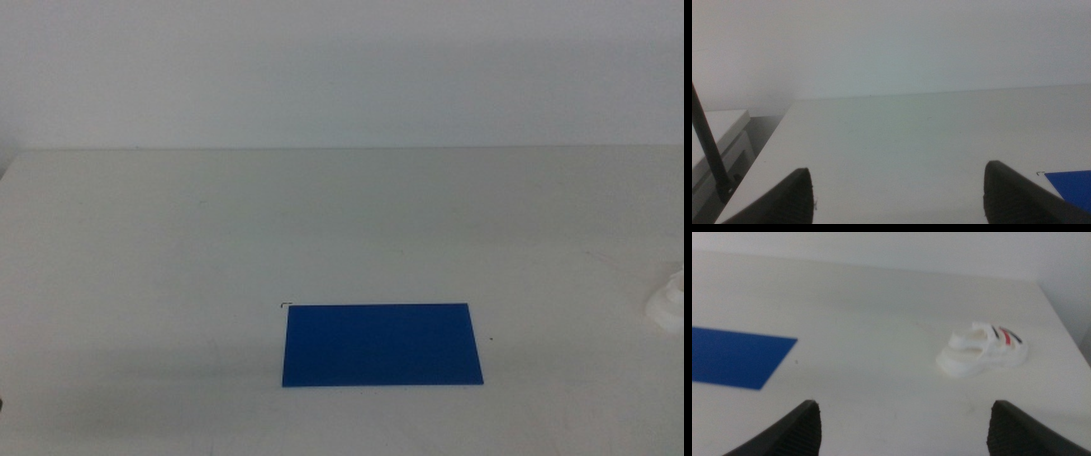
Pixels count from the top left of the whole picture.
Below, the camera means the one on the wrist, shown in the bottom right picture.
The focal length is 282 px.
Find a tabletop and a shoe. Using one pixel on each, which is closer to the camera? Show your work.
Tabletop: pixel (878, 313), depth ≈ 47.1 cm
Shoe: pixel (983, 352), depth ≈ 33.7 cm
Comparison: 33.7 < 47.1
Closer to the camera: shoe
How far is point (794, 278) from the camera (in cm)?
55.5
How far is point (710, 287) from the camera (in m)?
0.506
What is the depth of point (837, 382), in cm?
33.6
